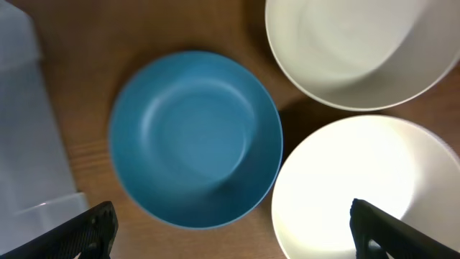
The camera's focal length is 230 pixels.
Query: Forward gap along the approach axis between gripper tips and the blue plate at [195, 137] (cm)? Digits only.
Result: 20.8
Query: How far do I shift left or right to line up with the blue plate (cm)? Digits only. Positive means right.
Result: -4.4
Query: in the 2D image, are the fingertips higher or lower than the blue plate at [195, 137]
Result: lower
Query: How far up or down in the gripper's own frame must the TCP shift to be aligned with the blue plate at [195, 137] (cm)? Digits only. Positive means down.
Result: 6.8
